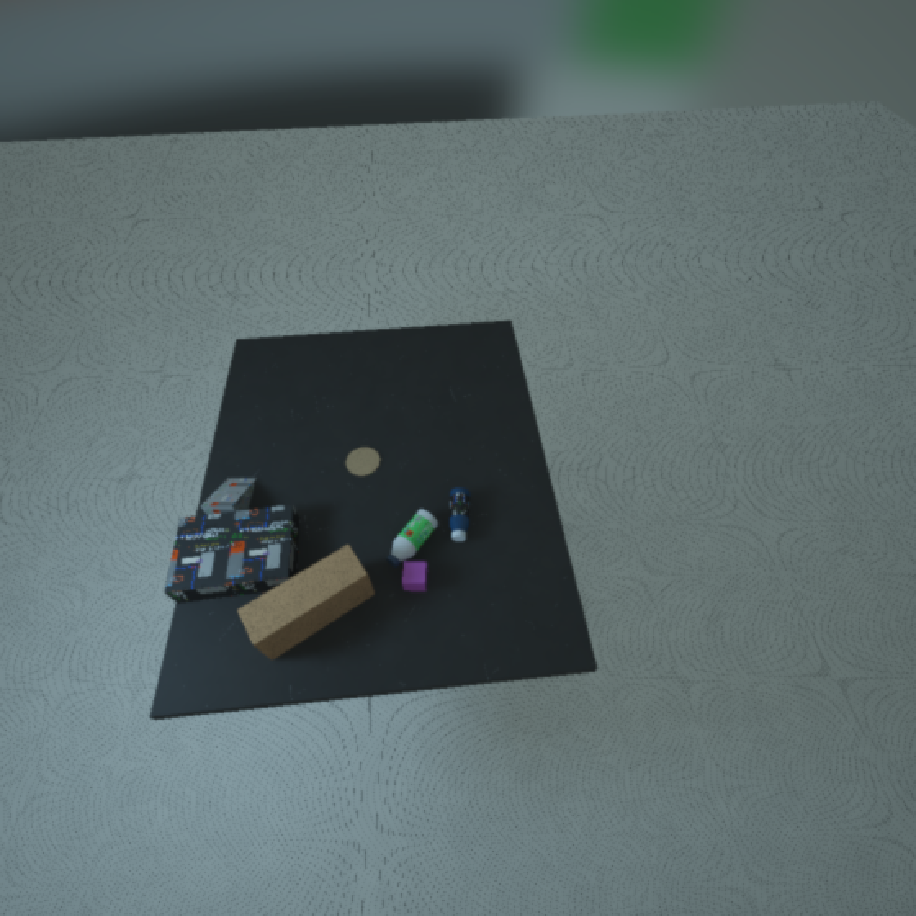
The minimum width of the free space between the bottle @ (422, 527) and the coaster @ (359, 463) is 18 cm.
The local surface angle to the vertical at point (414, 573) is 90 degrees.
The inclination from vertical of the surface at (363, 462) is 90 degrees.
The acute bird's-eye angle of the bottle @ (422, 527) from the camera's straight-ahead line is 35 degrees.
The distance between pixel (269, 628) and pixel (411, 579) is 28 cm.
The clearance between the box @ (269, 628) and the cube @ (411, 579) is 6 cm.
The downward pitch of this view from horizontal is 55 degrees.
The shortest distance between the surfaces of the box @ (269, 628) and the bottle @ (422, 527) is 6 cm.
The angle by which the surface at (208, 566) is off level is 0 degrees.
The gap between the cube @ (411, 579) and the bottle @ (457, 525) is 9 cm.
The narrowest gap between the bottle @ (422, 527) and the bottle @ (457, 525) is 3 cm.
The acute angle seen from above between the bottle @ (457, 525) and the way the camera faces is 2 degrees.
